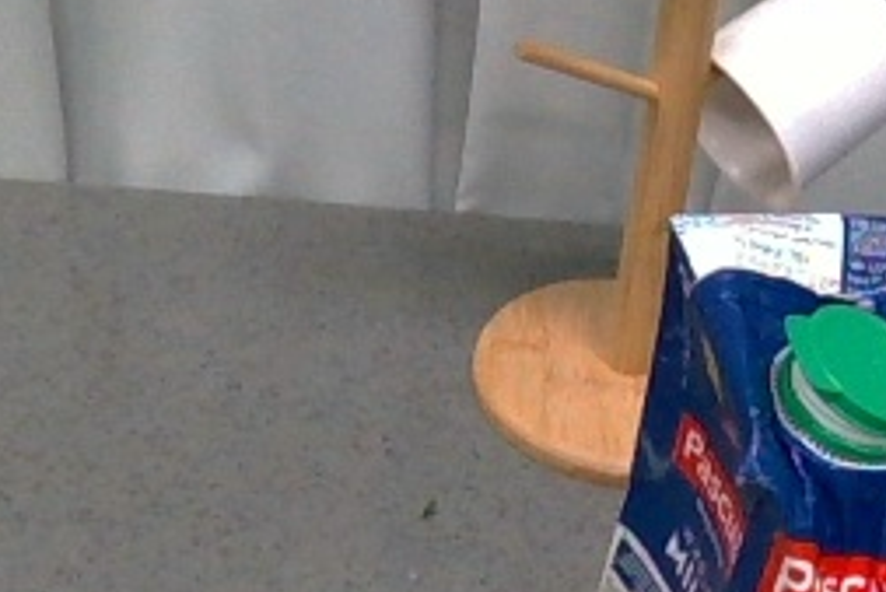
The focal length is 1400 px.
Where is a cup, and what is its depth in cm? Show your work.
Location: (817, 68)
Edges: (713, 160), (885, 1)
Span in pixels = √((885 - 713)² + (160 - 1)²) = 234 px
Physical span ≈ 8.9 cm
Distance from the camera = focal length · physical span / span in pixels = 1400 · 8.9 / 234 = 53.2 cm
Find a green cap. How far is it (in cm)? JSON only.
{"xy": [856, 383], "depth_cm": 27.2}
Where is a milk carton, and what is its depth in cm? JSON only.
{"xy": [810, 488], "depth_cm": 27.1}
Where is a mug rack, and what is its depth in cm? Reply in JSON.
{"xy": [558, 366], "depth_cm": 58.9}
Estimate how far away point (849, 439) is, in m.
0.272
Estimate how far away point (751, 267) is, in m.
0.294
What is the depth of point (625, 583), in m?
0.366
